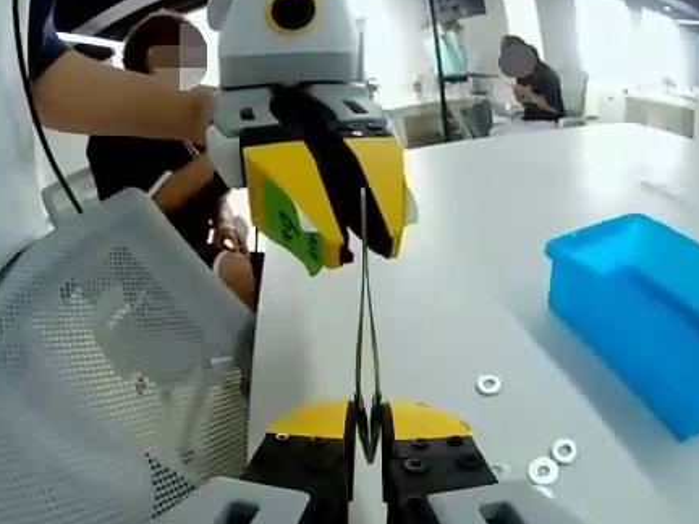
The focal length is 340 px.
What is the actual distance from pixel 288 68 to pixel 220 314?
209 millimetres

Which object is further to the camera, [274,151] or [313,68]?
[313,68]

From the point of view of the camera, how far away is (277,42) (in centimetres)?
14.6

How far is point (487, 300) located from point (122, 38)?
193.82 inches

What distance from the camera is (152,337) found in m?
0.22

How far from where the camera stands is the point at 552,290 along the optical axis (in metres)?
0.22

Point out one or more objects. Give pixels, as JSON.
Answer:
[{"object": "mesh chair", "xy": [63, 369]}]

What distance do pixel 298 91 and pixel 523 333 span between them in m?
0.21

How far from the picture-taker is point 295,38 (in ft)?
0.48

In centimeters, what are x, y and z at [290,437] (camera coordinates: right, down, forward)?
(-1.6, 4.7, 8.2)

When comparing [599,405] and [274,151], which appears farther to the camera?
[599,405]

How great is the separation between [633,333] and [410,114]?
7.491ft

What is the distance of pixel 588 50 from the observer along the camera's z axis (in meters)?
2.90

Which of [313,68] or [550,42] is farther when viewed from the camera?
[550,42]

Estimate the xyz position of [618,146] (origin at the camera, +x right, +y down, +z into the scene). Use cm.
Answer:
(62.0, -26.3, 57.7)

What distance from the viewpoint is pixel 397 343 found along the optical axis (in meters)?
0.24

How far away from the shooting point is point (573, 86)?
73.03 inches

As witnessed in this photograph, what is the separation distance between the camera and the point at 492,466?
139mm
